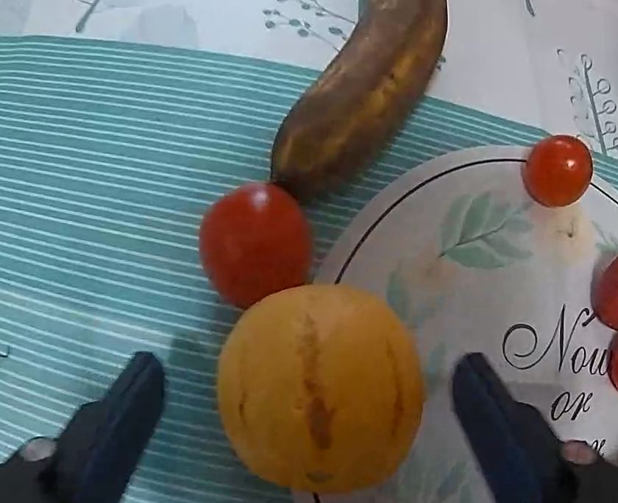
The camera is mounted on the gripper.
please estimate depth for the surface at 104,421 78 mm
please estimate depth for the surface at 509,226 164 mm
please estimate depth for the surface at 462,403 103 mm
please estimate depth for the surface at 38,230 139 mm
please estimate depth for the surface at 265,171 157 mm
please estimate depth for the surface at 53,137 150 mm
